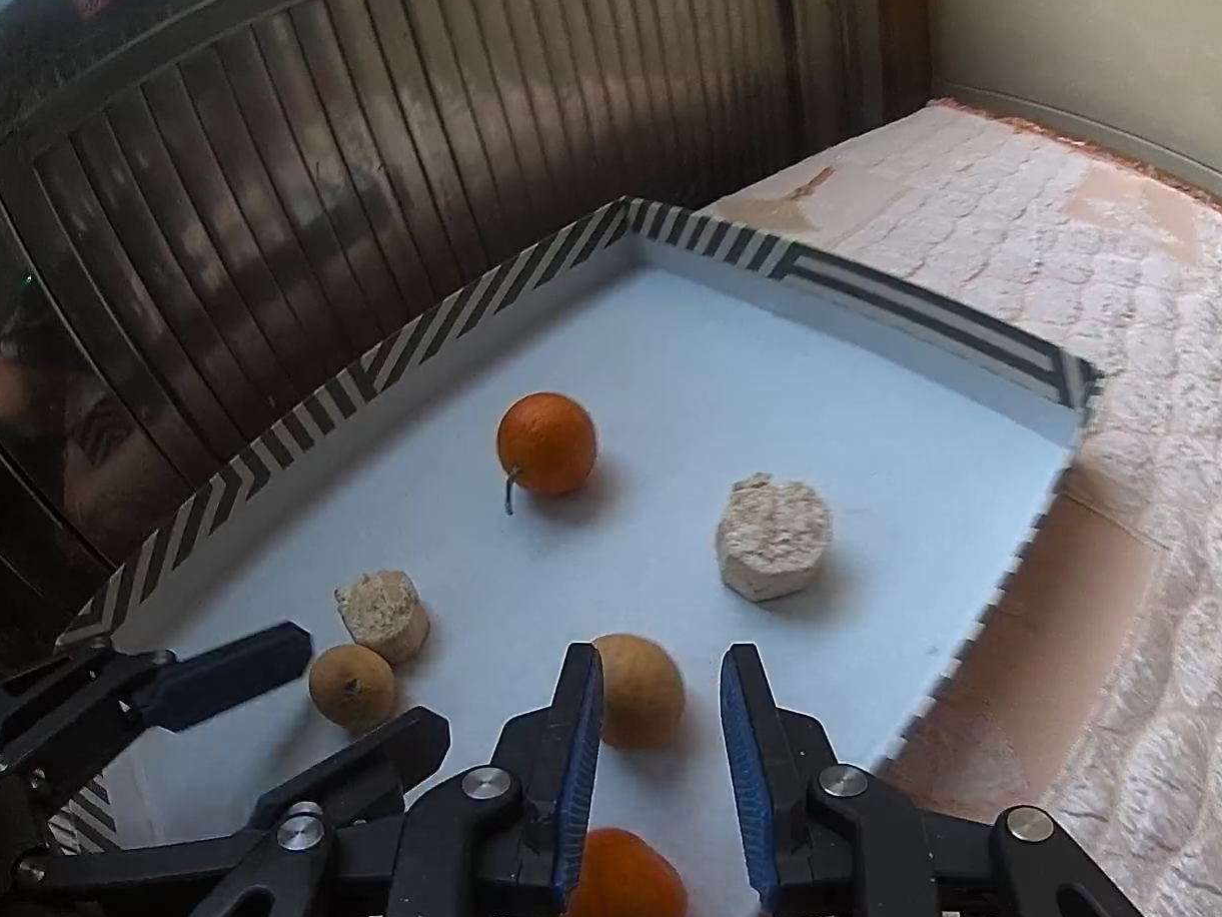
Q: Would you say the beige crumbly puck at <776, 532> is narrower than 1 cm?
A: nope
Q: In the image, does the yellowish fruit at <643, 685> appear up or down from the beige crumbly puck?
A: down
